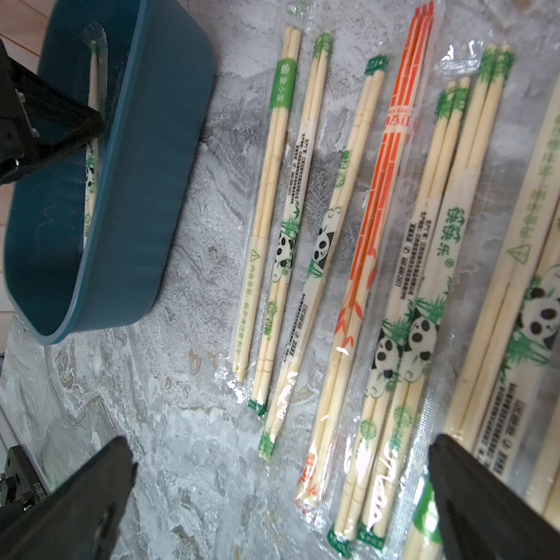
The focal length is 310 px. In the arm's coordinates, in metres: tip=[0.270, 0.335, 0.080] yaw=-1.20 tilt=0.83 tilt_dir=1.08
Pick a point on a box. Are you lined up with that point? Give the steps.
Box: pixel (125, 194)
Spot straight below the gripper: (367, 409)
Gap right in the image ≈ -0.131 m
Gap up in the image ≈ 0.110 m
Image right, in the arm's axes = (cos(yaw), sin(yaw)) = (cos(-1.20), sin(-1.20)) = (0.362, -0.932)
Image up, in the arm's axes = (-sin(yaw), cos(yaw)) = (0.932, 0.362)
Move = gap right · image right + gap up · image up = -0.131 · (0.362, -0.932) + 0.110 · (0.932, 0.362) = (0.055, 0.162) m
Target = tip + move = (0.270, 0.335) + (0.055, 0.162) = (0.325, 0.497) m
Distance to move = √(0.055² + 0.162²) = 0.171 m
Lined up (within 0.02 m)? 0.171 ≥ 0.02, so no
